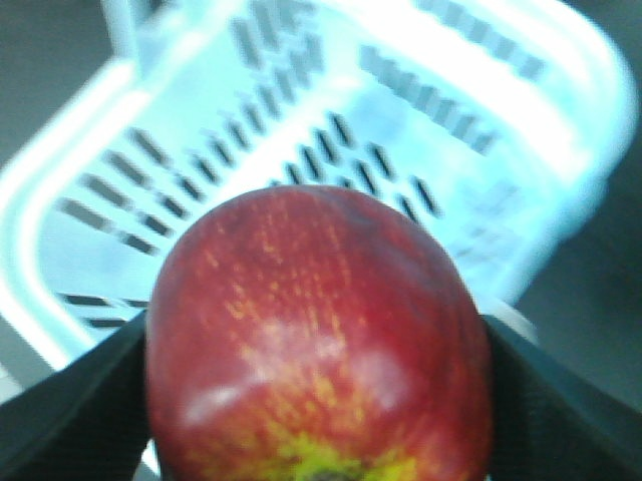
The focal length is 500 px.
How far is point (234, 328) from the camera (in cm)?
8.4
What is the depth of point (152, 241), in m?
0.337
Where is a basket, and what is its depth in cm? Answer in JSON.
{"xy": [156, 125], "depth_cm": 26.6}
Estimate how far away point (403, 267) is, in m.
0.094
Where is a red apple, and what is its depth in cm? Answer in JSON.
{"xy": [317, 343], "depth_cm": 8.1}
